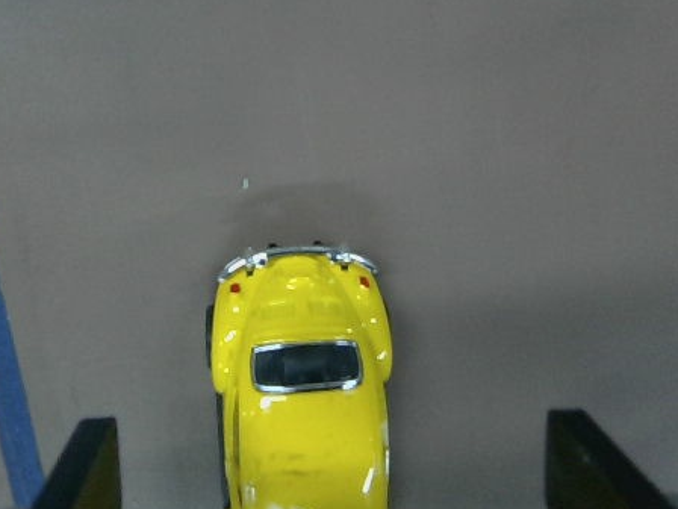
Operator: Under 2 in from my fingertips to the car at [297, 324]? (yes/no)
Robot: Yes.
